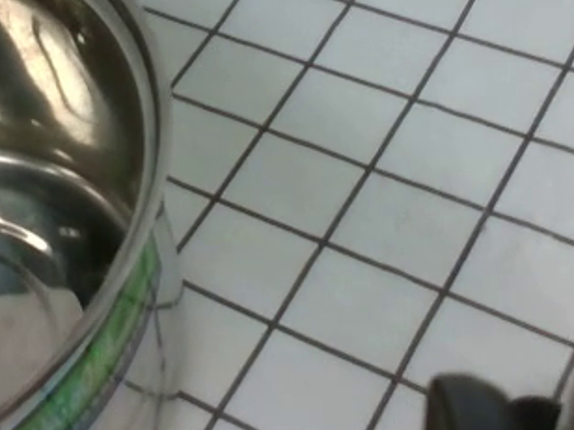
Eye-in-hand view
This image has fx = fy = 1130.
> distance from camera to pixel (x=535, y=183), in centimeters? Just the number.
44.6
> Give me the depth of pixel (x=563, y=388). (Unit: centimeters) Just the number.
39.7
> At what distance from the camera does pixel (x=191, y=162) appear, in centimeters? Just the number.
46.4
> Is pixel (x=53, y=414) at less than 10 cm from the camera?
no
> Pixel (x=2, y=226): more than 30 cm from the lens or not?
yes
